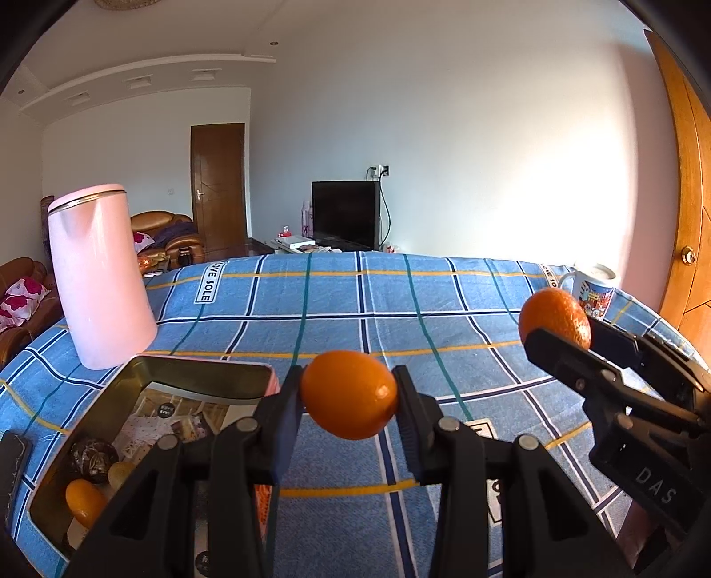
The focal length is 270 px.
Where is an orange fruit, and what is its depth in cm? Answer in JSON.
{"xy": [349, 392], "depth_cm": 9.3}
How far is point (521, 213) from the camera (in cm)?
104.1
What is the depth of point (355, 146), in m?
1.784
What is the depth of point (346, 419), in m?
0.091
